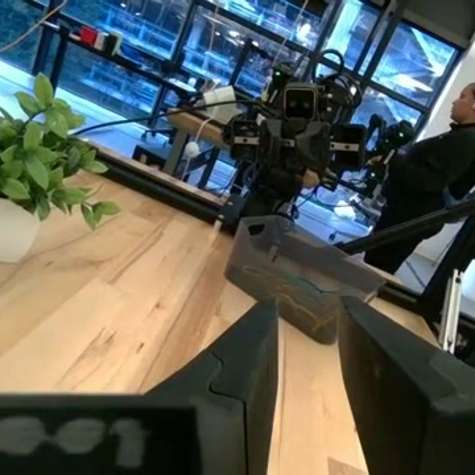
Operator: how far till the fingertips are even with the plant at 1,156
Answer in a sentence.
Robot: Looking down the gripper's axis, the fingertips are behind the plant at 1,156 by 23.2 cm.
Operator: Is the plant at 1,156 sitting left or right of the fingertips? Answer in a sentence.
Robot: To line up with the plant at 1,156, the gripper must shift left.
